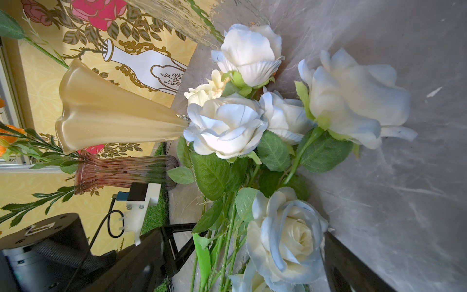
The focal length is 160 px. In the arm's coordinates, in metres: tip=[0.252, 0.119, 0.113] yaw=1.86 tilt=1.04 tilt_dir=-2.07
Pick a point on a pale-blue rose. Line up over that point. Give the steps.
Pale-blue rose: at (288, 235)
Going straight down, the gripper lands at: (316, 218)
Error right in the picture ≈ -0.014 m
Error up in the picture ≈ -0.012 m
Picture right, in the arm's axes = (cos(yaw), sin(yaw)) = (cos(1.86), sin(1.86)) = (-0.285, 0.958)
Picture up, in the arm's axes = (-sin(yaw), cos(yaw)) = (-0.958, -0.285)
Move = error right × picture right + error up × picture up = -0.014 × (-0.285, 0.958) + (-0.012) × (-0.958, -0.285) = (0.015, -0.010) m
Target = tip + move = (0.252, 0.119) + (0.015, -0.010) = (0.267, 0.109) m
Distance to move = √(0.015² + (-0.010)²) = 0.018 m
Lined up to begin with (within 0.02 m)? 0.018 < 0.02, so yes
